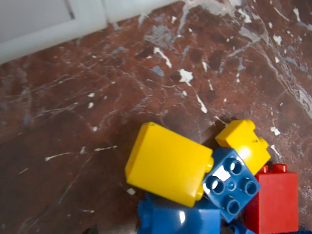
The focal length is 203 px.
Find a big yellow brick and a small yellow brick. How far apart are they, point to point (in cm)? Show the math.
Big yellow brick: pixel (167, 166), depth ~ 10.8 cm
Small yellow brick: pixel (243, 142), depth ~ 13.5 cm
Difference across the image ~ 5.3 cm
Depth difference = 13.5 - 10.8 = 2.7 cm
Total distance = sqrt(difference across the image**2 + depth difference**2) = sqrt(5.3**2 + 2.7**2) = 5.9 cm
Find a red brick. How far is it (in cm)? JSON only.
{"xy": [274, 204], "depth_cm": 13.9}
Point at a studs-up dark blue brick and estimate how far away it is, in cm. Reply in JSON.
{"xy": [229, 184], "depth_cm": 12.8}
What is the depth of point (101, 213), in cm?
13.0
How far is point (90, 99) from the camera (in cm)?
13.0
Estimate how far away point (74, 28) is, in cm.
10.0
